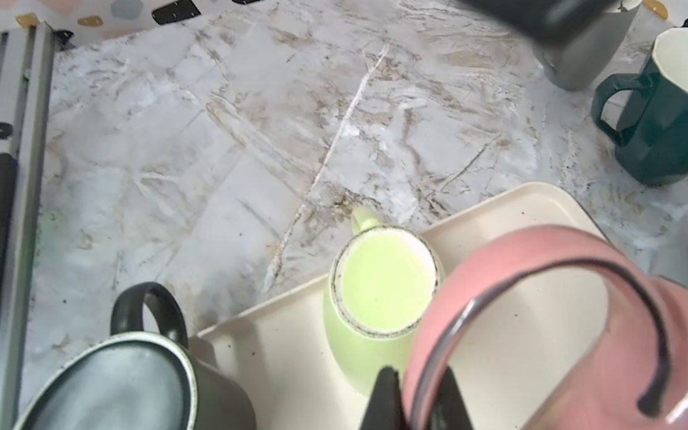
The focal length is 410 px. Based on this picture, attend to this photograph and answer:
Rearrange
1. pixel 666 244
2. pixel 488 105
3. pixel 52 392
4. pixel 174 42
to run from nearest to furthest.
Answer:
pixel 52 392 < pixel 666 244 < pixel 488 105 < pixel 174 42

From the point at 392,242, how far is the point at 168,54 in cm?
41.2

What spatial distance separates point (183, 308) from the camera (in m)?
0.351

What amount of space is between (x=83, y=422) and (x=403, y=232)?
16.6 centimetres

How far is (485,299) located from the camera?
0.263 feet

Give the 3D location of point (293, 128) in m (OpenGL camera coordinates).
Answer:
(-0.049, 0.084, -0.428)

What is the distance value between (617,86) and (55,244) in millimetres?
470

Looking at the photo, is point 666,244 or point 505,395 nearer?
point 505,395

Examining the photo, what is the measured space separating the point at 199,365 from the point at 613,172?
357 millimetres

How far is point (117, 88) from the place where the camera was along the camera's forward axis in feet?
1.606

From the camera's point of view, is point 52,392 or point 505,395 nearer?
point 52,392

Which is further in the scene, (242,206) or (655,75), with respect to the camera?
(242,206)

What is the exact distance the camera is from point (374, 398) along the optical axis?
0.287 feet

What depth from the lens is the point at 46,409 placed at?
0.229 m

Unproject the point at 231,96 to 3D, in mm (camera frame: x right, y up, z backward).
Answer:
(-117, 123, -463)

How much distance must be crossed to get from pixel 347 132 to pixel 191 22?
27.6cm

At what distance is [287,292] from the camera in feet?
1.130

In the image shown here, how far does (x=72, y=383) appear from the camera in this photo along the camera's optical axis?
232mm

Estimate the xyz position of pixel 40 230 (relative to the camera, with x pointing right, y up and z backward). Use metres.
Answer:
(-0.250, -0.007, -0.407)

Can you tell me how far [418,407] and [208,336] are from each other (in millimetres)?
270

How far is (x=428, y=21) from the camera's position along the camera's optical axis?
1.612 ft

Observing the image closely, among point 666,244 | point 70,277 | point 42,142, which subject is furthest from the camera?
point 42,142

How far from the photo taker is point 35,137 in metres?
0.465
